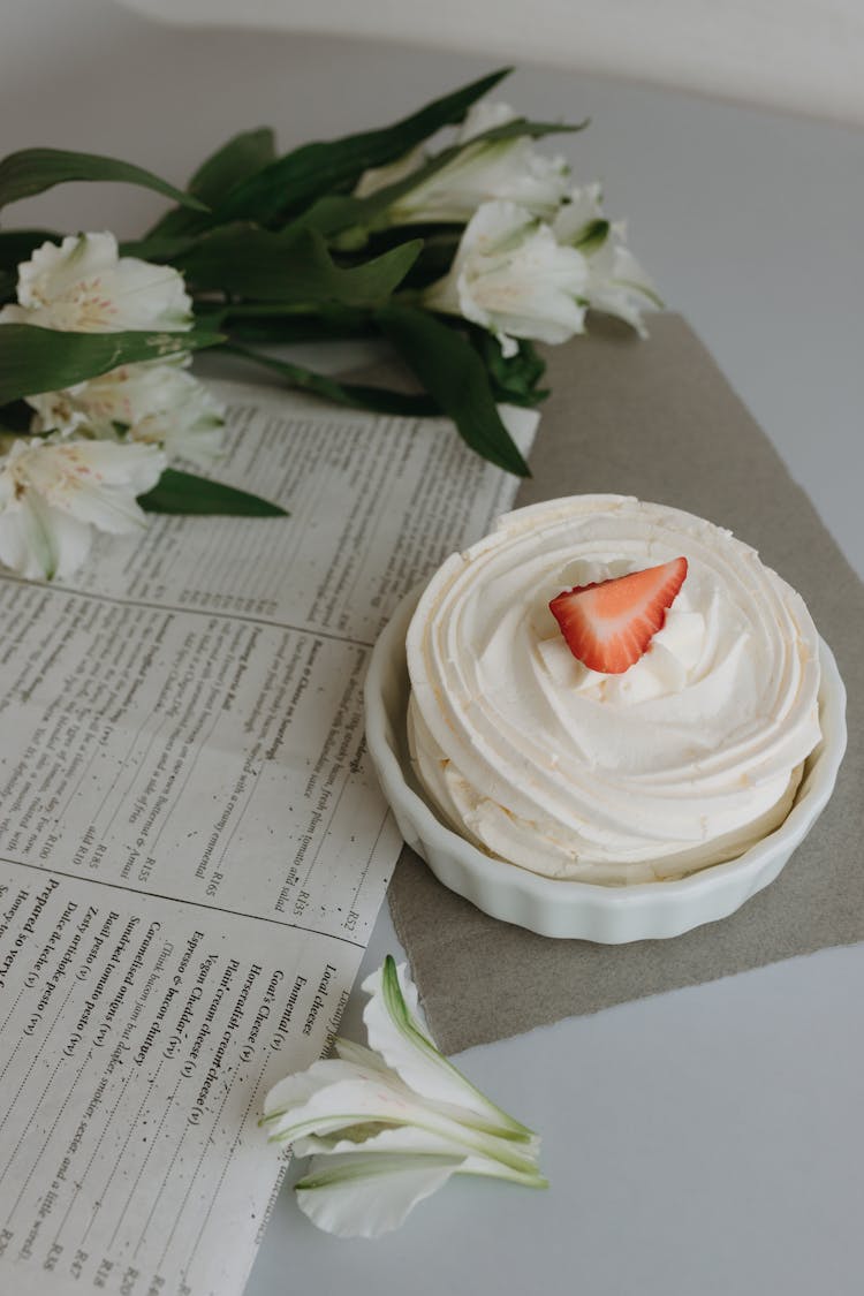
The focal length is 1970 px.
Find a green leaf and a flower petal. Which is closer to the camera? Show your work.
Green leaf: at (342, 158), depth ≈ 65.6 cm
Flower petal: at (424, 1053), depth ≈ 44.5 cm
Depths: 44.5 < 65.6
Closer: flower petal
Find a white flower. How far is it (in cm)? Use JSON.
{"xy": [392, 1121], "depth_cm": 43.3}
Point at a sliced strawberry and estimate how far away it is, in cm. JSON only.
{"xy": [616, 615], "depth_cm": 46.3}
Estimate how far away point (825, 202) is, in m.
0.761
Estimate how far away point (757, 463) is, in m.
0.631
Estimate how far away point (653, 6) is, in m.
0.876
